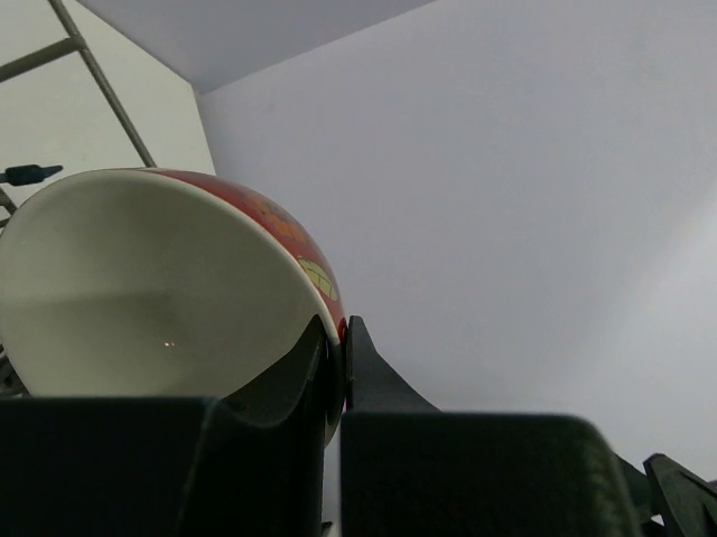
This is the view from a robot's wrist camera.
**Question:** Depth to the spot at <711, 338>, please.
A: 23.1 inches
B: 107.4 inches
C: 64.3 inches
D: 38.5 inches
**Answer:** A: 23.1 inches

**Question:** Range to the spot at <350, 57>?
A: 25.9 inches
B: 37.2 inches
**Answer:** A: 25.9 inches

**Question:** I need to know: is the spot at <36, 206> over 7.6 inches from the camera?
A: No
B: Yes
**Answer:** A: No

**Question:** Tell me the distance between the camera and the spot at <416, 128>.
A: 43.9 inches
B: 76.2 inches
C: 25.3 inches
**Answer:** C: 25.3 inches

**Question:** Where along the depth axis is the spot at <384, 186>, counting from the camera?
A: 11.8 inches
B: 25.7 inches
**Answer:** B: 25.7 inches

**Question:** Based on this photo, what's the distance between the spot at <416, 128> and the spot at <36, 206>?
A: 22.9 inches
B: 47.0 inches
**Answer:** A: 22.9 inches

